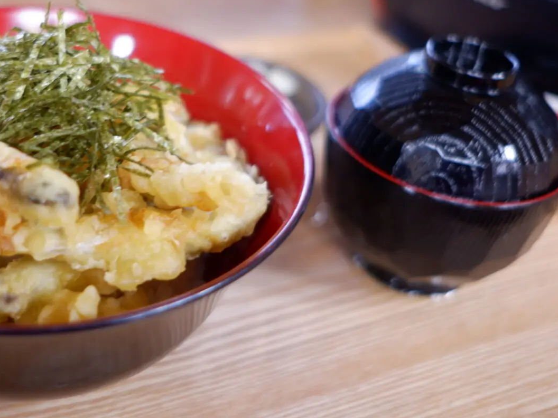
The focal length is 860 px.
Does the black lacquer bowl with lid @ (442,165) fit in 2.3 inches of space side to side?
no

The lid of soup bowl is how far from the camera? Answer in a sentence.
It's roughly 14 inches from the lens.

